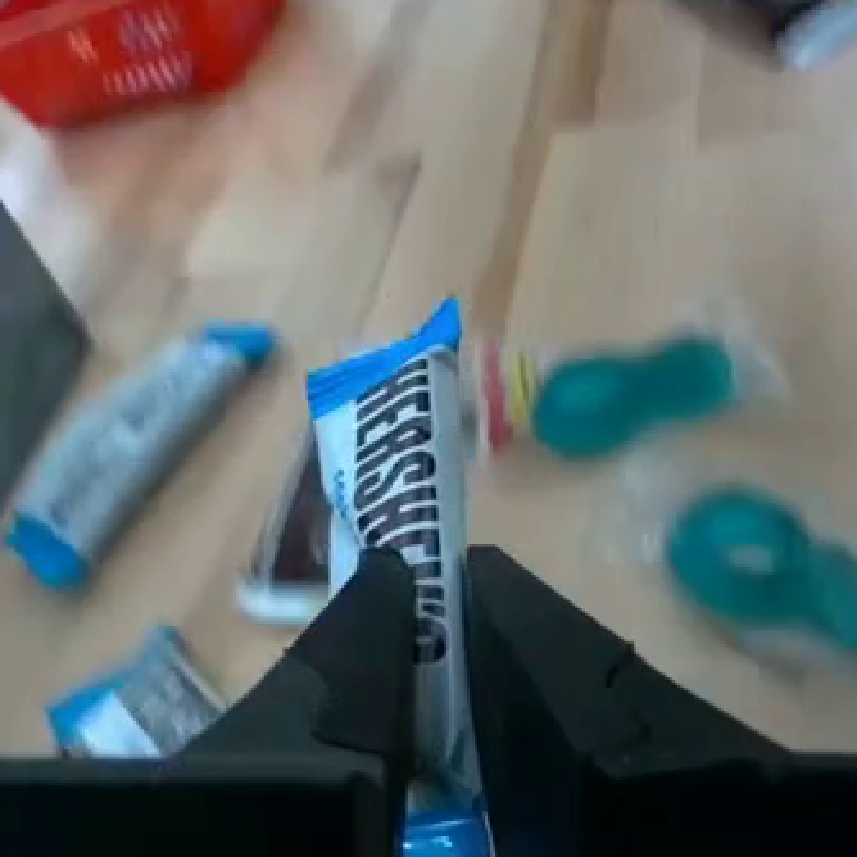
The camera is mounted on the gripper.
From the camera, how far is the round teal candy at x=614, y=393? (Unit: cm) A rough figure will do. Tell me briefly. Answer: The distance from the camera to the round teal candy at x=614, y=393 is 19 cm.
how long is the round teal candy at x=614, y=393 actually, not in the image
(Unit: cm) A rough figure will do. Tell me briefly. Answer: The actual length of the round teal candy at x=614, y=393 is close to 4 cm.
